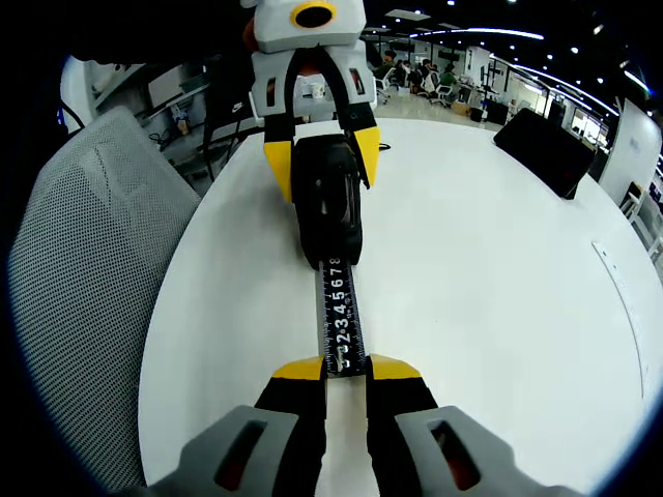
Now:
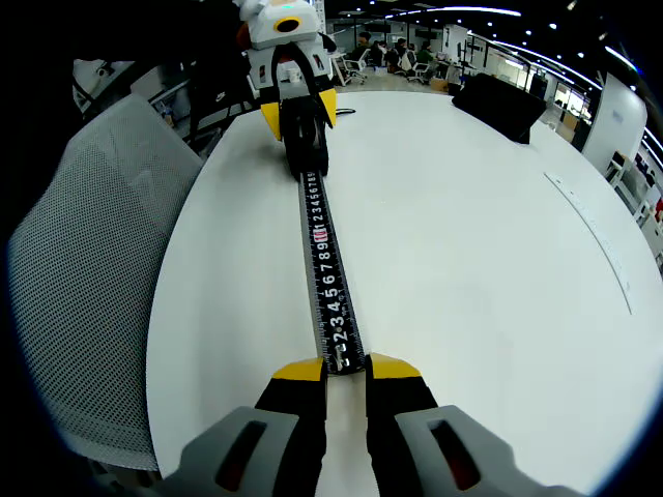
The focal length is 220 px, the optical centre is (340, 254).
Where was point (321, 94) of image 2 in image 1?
[358, 135]
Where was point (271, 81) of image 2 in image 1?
[284, 105]
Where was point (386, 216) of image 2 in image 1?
[436, 347]
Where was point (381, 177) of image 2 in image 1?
[431, 272]
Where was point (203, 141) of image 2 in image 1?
[217, 152]
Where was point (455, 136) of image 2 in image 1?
[507, 194]
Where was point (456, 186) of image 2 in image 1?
[516, 286]
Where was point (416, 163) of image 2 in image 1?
[473, 244]
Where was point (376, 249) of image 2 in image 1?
hidden
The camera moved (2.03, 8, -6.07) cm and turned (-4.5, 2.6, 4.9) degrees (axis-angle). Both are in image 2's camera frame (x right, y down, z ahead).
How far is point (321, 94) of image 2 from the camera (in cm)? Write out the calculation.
Match in image 1: (358, 135)
Lens distortion: too large to triangulate
Depth: about 20.1 cm
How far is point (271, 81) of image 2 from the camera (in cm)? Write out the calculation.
Match in image 1: (284, 105)
Lens distortion: too large to triangulate
Depth: about 18.3 cm
